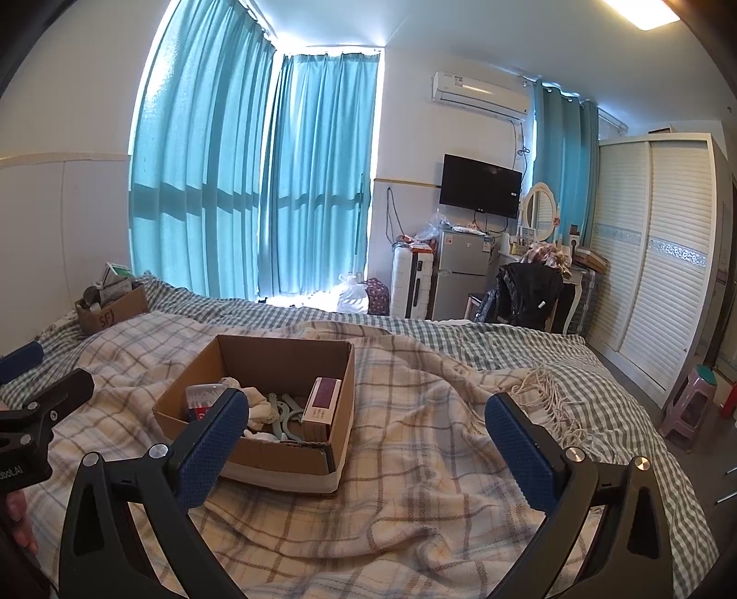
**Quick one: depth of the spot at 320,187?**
2.30 meters

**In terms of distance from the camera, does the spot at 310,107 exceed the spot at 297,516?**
yes

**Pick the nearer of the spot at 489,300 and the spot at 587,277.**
the spot at 489,300

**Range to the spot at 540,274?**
1.28 meters

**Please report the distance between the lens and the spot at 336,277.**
2.57 meters

